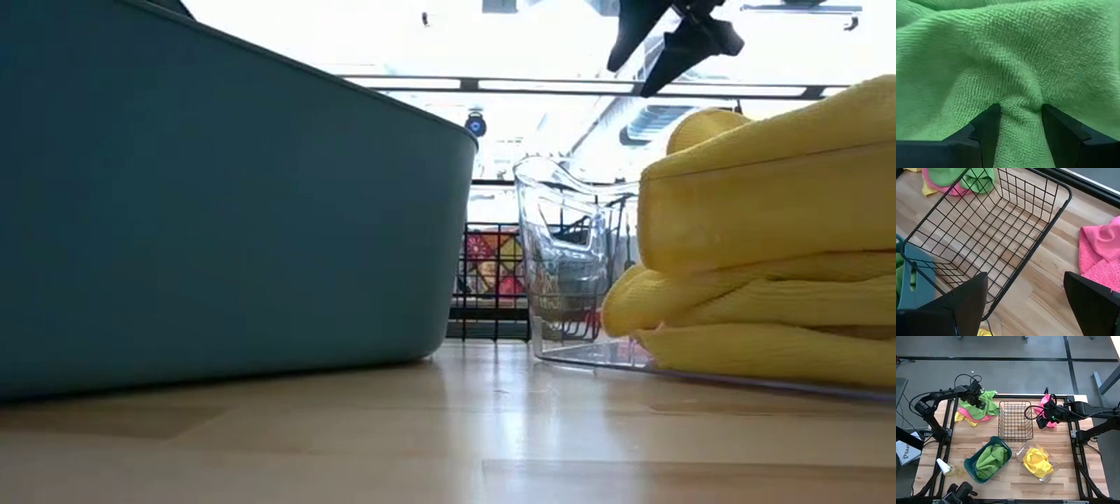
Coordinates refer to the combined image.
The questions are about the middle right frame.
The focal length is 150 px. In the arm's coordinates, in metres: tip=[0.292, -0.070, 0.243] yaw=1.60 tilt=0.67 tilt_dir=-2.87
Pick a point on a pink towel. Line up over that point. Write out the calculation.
Pink towel: pixel (1114, 248)
Where the gripper would land: (1038, 292)
Gap right in the picture ≈ 0.166 m
Gap up in the picture ≈ 0.092 m
Picture right, in the arm's axes = (cos(yaw), sin(yaw)) = (cos(1.60), sin(1.60)) = (-0.029, 1.000)
Picture up, in the arm's axes = (-sin(yaw), cos(yaw)) = (-1.000, -0.029)
Move = gap right × picture right + gap up × picture up = 0.166 × (-0.029, 1.000) + 0.092 × (-1.000, -0.029) = (-0.097, 0.163) m
Goal = tip + move = (0.292, -0.070) + (-0.097, 0.163) = (0.195, 0.093) m
Distance to move = √((-0.097)² + 0.163²) = 0.190 m
Lined up to begin with (within 0.02 m)? 0.190 ≥ 0.02, so no
